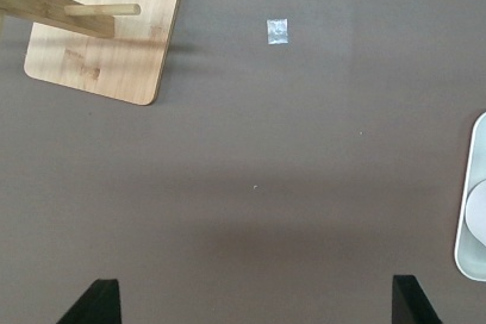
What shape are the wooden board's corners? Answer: Rounded
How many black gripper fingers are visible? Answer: There are two black gripper fingers visible.
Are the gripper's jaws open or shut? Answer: The gripper's jaws are open.
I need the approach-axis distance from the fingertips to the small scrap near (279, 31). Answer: 0.412 metres
